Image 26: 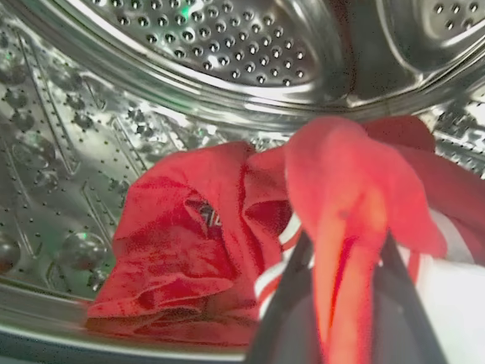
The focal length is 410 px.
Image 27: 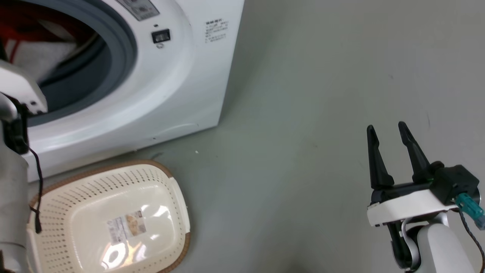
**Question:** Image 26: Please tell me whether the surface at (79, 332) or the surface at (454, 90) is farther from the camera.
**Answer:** surface at (454, 90)

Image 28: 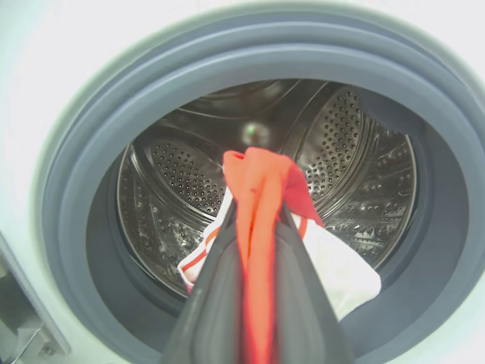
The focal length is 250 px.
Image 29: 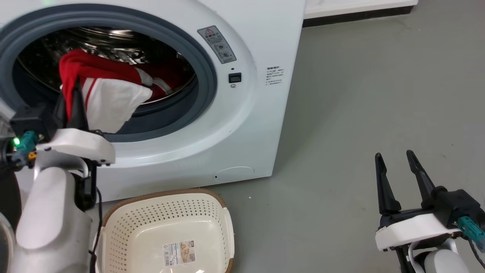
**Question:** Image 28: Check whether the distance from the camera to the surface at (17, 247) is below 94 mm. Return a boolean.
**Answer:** False

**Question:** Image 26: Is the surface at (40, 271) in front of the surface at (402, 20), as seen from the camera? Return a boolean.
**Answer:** True

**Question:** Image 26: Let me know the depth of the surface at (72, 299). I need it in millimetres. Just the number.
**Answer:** 199

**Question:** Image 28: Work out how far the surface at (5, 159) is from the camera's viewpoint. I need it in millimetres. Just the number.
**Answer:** 157

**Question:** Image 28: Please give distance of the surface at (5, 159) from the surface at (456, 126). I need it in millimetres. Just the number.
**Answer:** 269

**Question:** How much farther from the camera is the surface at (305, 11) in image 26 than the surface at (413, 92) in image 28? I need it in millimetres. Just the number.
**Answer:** 259

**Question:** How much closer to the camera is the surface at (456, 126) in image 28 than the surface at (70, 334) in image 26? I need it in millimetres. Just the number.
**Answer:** 49

